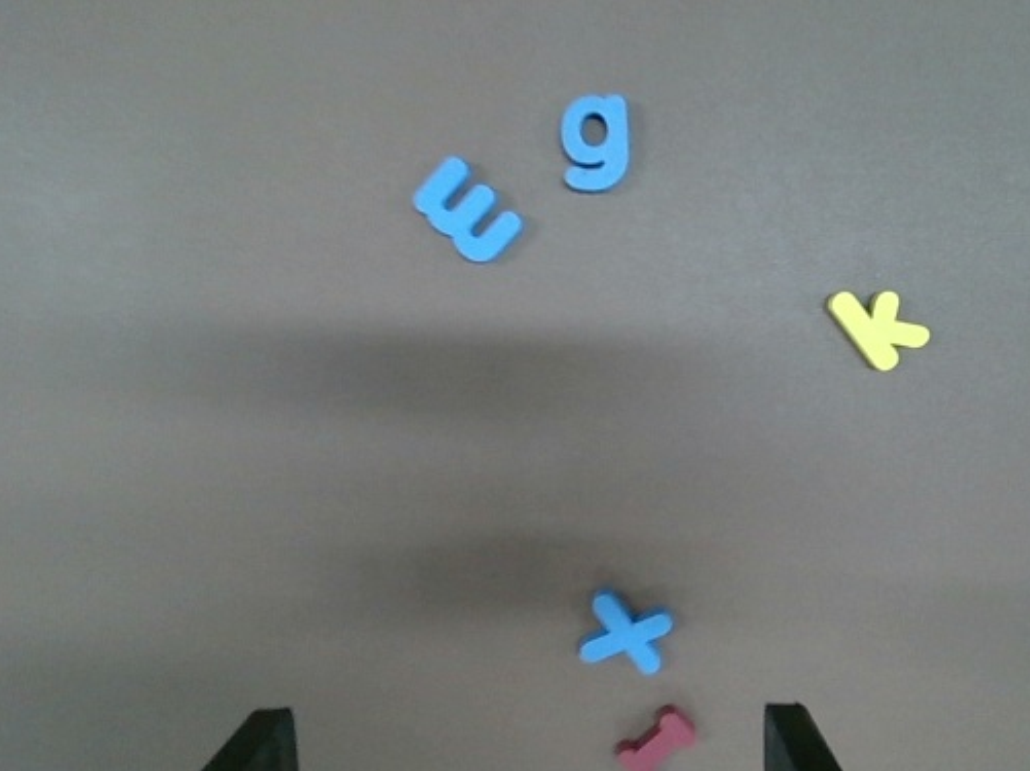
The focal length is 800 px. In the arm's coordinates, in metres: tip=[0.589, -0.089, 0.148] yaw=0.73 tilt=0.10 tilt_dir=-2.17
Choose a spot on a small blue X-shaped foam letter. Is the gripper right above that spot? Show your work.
Small blue X-shaped foam letter: pixel (632, 636)
Spot straight below the gripper: (587, 531)
Error right in the image ≈ 0.017 m
Error up in the image ≈ -0.039 m
Image right, in the arm's axes = (cos(yaw), sin(yaw)) = (cos(0.73), sin(0.73)) = (0.745, 0.667)
Image up, in the arm's axes = (-sin(yaw), cos(yaw)) = (-0.667, 0.745)
Move = error right × image right + error up × image up = 0.017 × (0.745, 0.667) + (-0.039) × (-0.667, 0.745) = (0.039, -0.018) m
Target = tip + move = (0.589, -0.089) + (0.039, -0.018) = (0.628, -0.107) m
Distance to move = √(0.039² + (-0.018)²) = 0.043 m
Lined up (within 0.02 m)? 0.043 ≥ 0.02, so no
